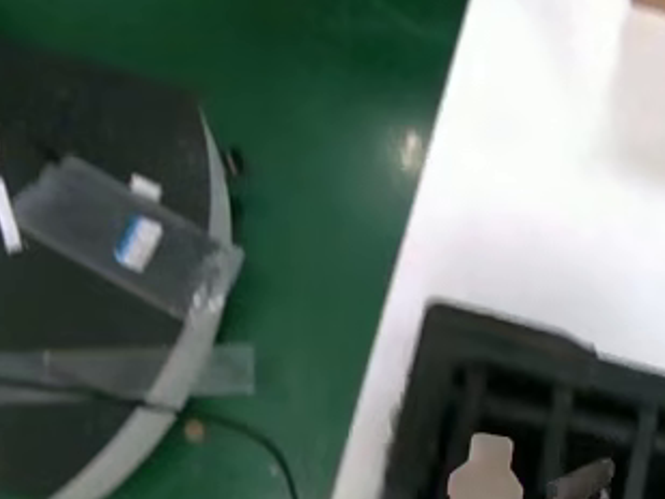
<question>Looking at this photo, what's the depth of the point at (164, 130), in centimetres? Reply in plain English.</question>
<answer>The picture puts the point at (164, 130) at a depth of 104.4cm.</answer>
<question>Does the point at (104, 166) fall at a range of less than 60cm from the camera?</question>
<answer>no</answer>
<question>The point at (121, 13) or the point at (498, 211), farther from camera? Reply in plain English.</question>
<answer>Comparing the point at (498, 211) and the point at (121, 13), the more distant object is the point at (121, 13).</answer>
